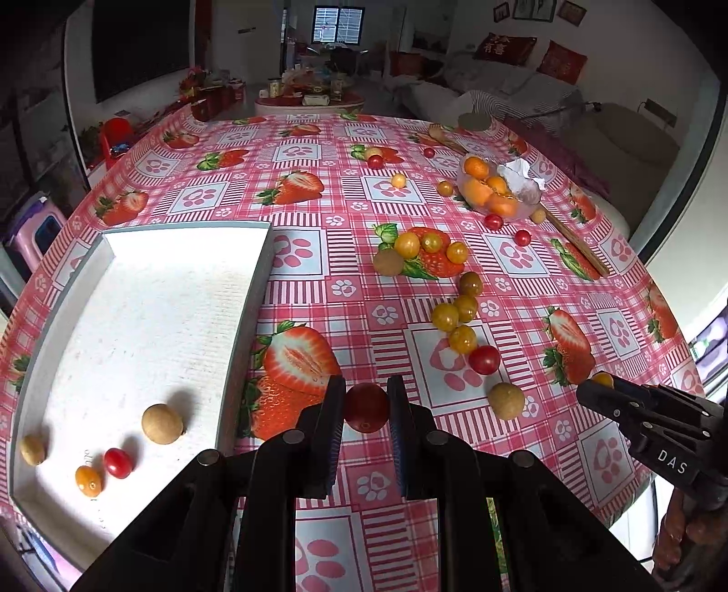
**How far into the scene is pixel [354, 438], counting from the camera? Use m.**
0.158

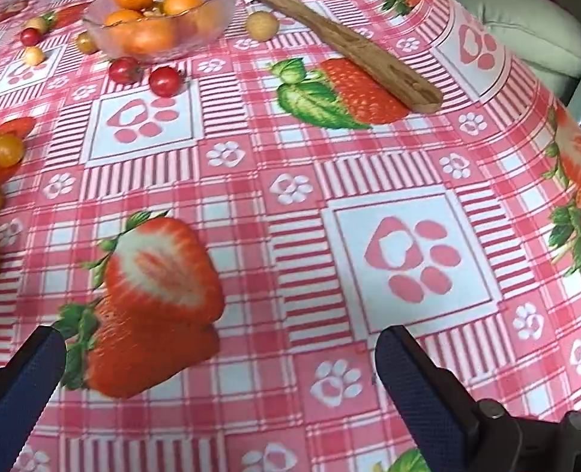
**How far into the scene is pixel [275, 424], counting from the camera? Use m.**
0.122

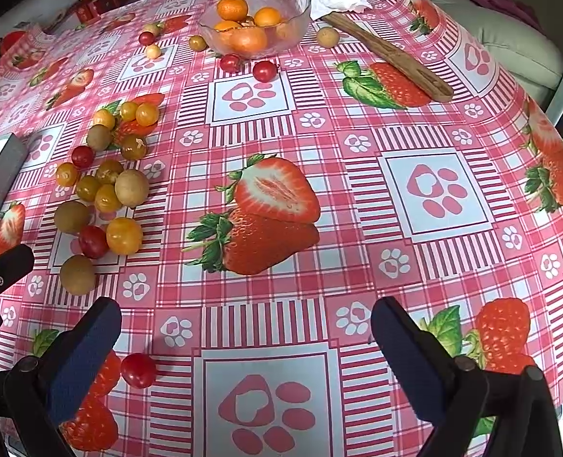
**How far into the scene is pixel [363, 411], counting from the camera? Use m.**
0.126

